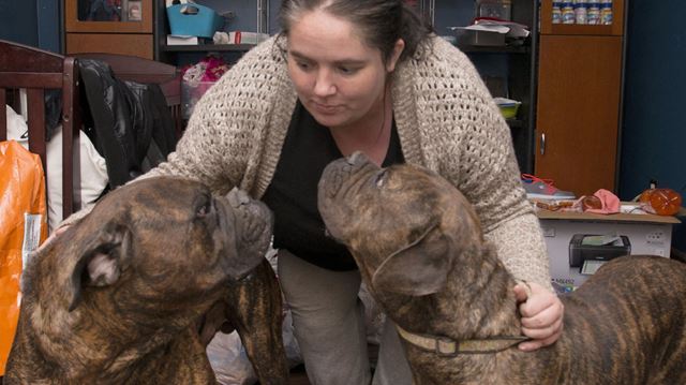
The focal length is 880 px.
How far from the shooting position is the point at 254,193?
2.71 m

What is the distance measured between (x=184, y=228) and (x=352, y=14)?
688 mm

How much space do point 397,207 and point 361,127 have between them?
668mm

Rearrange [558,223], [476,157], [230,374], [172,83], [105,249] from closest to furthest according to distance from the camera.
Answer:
1. [105,249]
2. [476,157]
3. [230,374]
4. [558,223]
5. [172,83]

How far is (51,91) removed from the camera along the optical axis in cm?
361

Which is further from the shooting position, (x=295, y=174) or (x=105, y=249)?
(x=295, y=174)

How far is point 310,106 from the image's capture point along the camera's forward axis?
2404mm

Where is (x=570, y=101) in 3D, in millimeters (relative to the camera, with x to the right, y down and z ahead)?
(1578, -631, 6102)

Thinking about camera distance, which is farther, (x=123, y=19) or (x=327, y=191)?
(x=123, y=19)

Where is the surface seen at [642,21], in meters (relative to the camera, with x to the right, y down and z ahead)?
(2.14, -1.22, 6.29)

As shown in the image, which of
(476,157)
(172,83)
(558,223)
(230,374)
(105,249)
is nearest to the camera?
(105,249)

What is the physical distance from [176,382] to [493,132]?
3.67ft

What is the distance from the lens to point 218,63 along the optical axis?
646cm

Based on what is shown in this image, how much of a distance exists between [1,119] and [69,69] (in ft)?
1.09

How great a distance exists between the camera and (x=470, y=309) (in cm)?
206

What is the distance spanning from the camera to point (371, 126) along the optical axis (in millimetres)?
2686

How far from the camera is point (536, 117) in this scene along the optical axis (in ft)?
20.0

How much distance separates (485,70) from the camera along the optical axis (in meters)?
6.87

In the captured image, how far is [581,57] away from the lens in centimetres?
609

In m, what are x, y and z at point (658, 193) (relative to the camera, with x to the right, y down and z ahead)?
(1.75, 0.01, 4.88)

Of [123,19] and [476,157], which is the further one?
[123,19]

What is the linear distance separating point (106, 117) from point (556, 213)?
2.29m

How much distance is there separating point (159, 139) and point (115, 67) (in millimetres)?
1248
